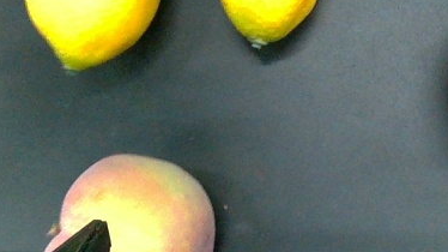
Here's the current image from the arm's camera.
[request] If something struck the peach near [135, 247] on its left as seen in the photo, would the peach near [135, 247] move toward the edge or the middle of the frame?
[reply] The middle
[request] Which edge of the photo, left or right, is the peach near [135, 247] farther from?
[reply] Right
